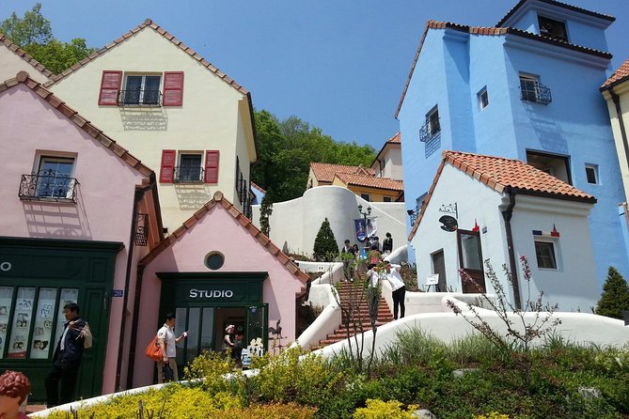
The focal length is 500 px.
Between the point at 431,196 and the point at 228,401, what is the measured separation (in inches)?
469

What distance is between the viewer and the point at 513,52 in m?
20.7

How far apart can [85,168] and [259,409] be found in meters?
8.64

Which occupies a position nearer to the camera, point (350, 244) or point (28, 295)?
point (28, 295)

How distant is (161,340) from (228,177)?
10.1 m

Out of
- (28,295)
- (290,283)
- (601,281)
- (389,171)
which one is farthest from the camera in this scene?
(389,171)

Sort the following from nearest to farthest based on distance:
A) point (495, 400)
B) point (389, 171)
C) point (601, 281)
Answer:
point (495, 400)
point (601, 281)
point (389, 171)

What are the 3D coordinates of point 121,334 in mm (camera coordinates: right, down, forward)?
(-4491, 2924, 11648)

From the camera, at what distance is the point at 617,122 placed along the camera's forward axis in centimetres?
2073

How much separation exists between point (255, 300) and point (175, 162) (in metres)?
8.76

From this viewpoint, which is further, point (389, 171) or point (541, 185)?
point (389, 171)

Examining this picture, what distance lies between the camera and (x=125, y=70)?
68.9 feet

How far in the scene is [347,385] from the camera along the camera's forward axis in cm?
761

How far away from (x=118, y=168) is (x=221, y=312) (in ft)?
22.2

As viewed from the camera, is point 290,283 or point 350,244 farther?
point 350,244

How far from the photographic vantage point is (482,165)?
1551cm

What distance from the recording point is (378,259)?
11.9 meters

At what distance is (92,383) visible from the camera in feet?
35.3

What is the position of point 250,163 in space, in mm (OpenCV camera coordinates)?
(-3599, -2567, 28141)

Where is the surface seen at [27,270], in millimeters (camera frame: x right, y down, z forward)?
(-6560, 1387, 11438)

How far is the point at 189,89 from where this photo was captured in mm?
21000

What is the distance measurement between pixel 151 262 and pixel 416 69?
17716 mm

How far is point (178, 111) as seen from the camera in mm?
20656
